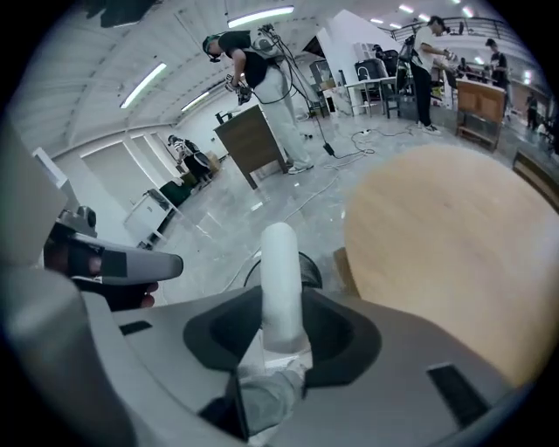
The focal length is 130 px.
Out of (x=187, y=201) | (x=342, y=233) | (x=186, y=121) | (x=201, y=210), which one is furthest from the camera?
(x=186, y=121)

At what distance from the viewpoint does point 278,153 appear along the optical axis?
120.8 centimetres

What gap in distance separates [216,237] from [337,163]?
1296 mm

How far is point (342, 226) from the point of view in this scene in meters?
0.67

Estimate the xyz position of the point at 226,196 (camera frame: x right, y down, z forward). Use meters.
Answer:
(-0.748, -0.355, 1.645)

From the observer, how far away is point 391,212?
0.458ft

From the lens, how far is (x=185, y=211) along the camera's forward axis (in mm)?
2173

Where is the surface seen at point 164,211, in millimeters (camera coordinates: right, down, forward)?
(-2477, -250, 2201)

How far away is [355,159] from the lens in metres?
1.05

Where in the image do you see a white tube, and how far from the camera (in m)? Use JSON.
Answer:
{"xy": [281, 280], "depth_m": 0.101}

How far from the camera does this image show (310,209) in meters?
0.85

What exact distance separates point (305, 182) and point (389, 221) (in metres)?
1.03

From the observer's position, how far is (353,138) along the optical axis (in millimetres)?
1398

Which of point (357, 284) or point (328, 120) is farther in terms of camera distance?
point (328, 120)

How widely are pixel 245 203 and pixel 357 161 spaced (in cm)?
112.8

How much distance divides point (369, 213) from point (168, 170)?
190.45 inches

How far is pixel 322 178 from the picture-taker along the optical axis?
103.7cm
